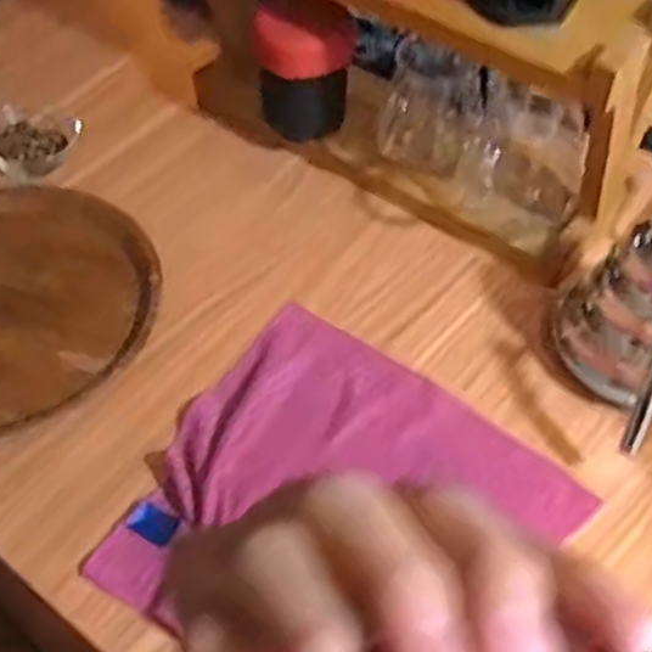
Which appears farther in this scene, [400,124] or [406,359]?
[400,124]

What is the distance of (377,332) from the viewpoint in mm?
773

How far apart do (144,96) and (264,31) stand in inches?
8.44

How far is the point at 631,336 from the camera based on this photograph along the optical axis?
2.271 feet

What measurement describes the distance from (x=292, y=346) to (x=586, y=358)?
0.245 m

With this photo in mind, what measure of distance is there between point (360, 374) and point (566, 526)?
20.5 cm

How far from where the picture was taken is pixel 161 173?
0.934 meters

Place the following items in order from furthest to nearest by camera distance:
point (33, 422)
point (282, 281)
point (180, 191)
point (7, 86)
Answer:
point (7, 86)
point (180, 191)
point (282, 281)
point (33, 422)

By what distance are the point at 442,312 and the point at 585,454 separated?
17.6 cm

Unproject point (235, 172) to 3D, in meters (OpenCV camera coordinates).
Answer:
(-0.093, -0.152, 0.924)

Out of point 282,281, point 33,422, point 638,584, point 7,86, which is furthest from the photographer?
point 7,86

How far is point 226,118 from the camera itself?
0.965 m

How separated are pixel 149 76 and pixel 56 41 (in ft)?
0.455

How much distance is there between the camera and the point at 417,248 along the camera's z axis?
0.831m

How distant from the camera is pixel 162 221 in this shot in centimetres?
87.1

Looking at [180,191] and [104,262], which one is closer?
[104,262]

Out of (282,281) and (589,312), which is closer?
(589,312)

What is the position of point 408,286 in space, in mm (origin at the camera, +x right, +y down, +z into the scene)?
(71, -32, 804)

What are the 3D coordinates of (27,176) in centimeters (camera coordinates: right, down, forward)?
(-30.4, -14.9, 91.4)

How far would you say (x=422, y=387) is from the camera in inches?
29.02

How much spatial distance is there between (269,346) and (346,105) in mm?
310

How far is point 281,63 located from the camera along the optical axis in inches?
33.74

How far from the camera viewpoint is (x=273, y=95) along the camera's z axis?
0.879 meters
